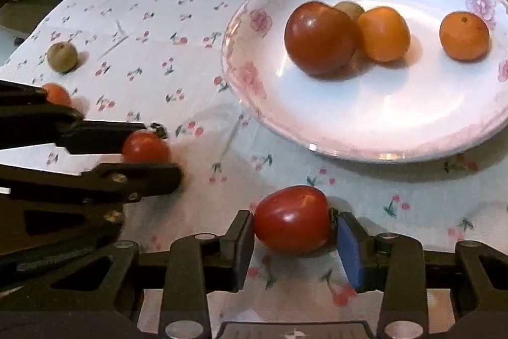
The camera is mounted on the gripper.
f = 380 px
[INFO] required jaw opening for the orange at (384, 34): 29mm
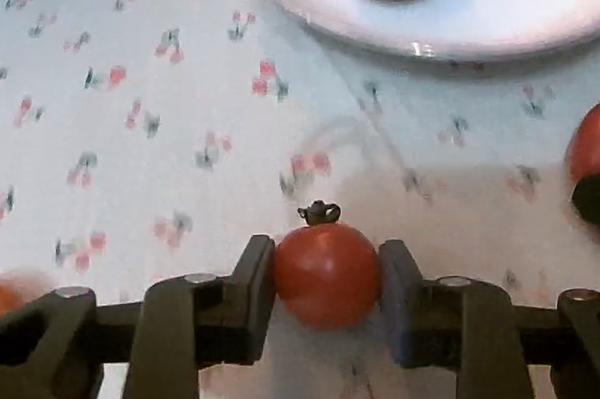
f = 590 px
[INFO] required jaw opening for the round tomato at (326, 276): 26mm
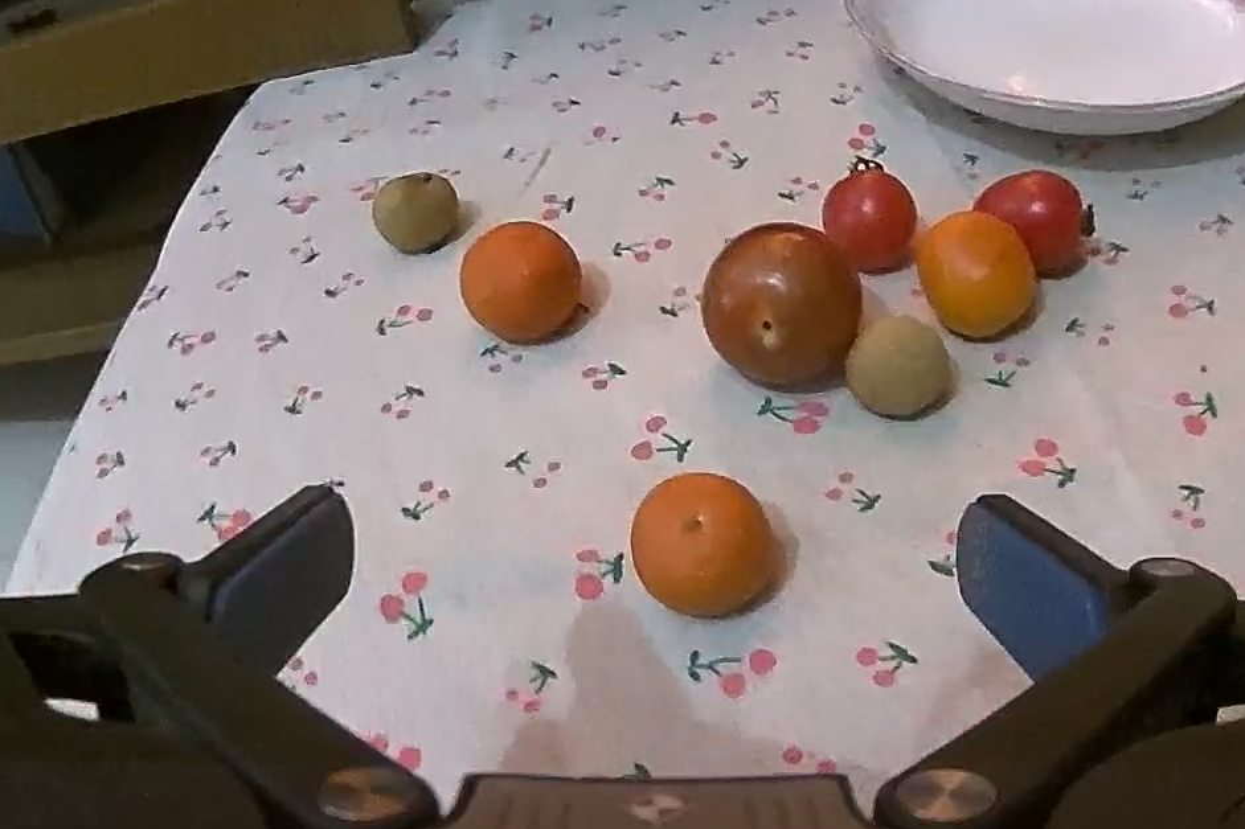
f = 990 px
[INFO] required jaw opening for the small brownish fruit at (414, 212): 30mm
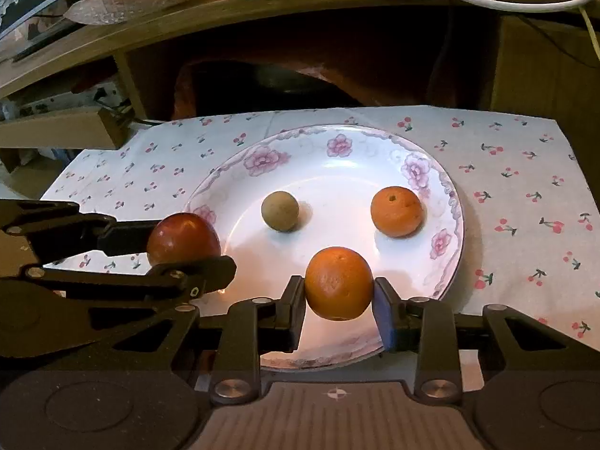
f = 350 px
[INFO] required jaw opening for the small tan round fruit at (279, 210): 26mm
